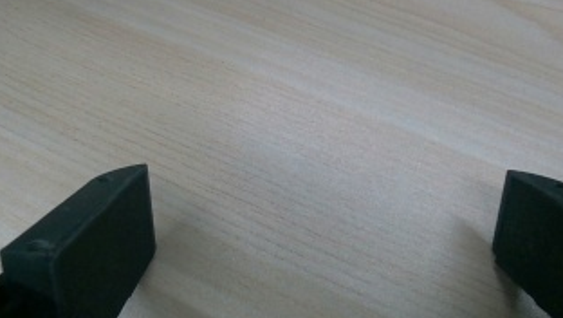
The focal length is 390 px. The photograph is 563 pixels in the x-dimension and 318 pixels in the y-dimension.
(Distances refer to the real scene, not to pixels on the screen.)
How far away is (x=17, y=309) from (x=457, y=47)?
0.093m

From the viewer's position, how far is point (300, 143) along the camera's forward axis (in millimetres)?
77

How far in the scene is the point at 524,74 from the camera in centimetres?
8.6

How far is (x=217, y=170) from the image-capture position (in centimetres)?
7.5

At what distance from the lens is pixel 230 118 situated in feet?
0.264

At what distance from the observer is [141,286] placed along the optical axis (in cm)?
6.4

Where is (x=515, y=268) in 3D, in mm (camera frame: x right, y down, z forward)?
(36, 17, 60)

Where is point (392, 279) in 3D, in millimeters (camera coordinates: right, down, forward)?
(18, 20, 65)

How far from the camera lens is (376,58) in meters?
0.088

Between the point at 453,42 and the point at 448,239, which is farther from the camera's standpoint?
the point at 453,42

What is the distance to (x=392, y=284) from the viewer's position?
0.064 m

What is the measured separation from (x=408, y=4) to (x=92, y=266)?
90 millimetres

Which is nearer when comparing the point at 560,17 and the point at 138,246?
the point at 138,246

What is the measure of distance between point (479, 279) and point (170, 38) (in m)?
0.080

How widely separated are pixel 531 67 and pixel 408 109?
0.032m

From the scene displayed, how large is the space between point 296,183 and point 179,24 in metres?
0.050

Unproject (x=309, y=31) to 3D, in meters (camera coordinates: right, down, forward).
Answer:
(0.007, -0.030, 0.092)

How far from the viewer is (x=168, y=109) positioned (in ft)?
0.268

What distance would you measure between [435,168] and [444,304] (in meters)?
0.025

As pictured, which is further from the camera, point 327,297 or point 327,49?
point 327,49

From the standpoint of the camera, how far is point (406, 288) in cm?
6.4
